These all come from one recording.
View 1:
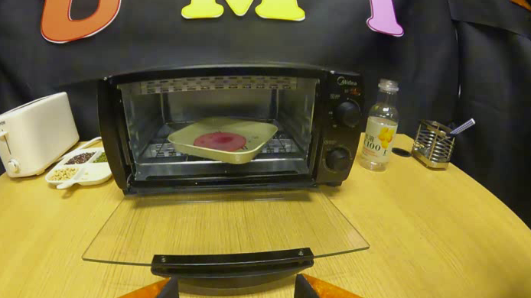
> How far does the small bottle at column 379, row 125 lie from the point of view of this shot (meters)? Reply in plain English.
0.381 m from the camera.
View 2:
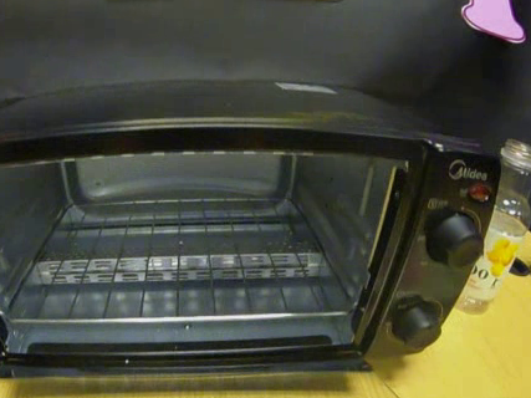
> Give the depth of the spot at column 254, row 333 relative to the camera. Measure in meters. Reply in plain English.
Its depth is about 0.240 m.
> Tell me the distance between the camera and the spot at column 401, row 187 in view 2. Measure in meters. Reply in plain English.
0.196 m from the camera.
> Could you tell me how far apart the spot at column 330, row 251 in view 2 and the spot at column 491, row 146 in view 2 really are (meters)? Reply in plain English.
It's about 0.526 m.
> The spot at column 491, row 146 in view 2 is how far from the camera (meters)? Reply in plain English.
Depth: 0.633 m.
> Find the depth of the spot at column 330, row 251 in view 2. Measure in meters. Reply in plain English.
Maybe 0.290 m.
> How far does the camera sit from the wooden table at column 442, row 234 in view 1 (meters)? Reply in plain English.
About 0.252 m.
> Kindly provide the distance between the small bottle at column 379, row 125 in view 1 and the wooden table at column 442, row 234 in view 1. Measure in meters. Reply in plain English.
Around 0.221 m, point to point.
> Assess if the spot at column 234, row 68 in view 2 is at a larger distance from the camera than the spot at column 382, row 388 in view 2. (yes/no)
Yes
